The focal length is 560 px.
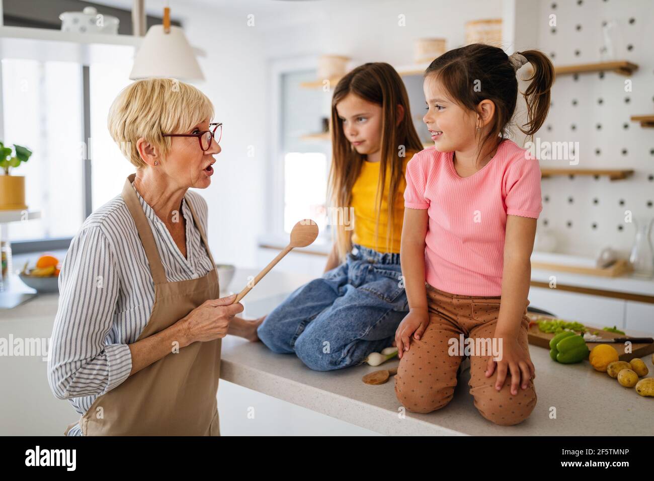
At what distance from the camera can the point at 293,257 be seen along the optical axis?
4.12 metres

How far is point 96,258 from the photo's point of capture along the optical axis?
105 centimetres

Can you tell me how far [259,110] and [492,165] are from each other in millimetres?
3743

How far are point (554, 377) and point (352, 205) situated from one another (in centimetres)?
69

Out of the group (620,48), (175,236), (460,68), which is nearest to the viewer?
(460,68)

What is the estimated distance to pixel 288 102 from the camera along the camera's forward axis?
4.58 m

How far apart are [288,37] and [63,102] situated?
5.74ft

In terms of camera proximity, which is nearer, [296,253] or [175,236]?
[175,236]

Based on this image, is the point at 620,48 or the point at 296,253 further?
the point at 296,253

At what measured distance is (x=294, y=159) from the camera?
4617mm

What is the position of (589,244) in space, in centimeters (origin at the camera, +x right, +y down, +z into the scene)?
(145, 2, 306)

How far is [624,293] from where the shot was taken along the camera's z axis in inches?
102

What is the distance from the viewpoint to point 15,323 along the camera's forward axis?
1.67 metres

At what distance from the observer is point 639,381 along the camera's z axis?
1.17 m

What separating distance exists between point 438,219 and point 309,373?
1.51ft

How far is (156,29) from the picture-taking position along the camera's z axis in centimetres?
186

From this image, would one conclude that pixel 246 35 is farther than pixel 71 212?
Yes

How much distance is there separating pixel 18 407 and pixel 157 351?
810 mm

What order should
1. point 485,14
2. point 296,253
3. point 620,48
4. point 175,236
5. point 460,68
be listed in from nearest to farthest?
point 460,68, point 175,236, point 620,48, point 485,14, point 296,253

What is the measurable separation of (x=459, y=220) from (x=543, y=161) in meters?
2.36

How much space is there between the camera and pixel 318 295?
1.44 meters

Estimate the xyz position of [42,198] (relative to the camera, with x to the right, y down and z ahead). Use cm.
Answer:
(-182, -27, 356)

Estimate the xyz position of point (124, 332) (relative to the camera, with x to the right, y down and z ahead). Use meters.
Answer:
(-0.41, 0.19, 1.13)
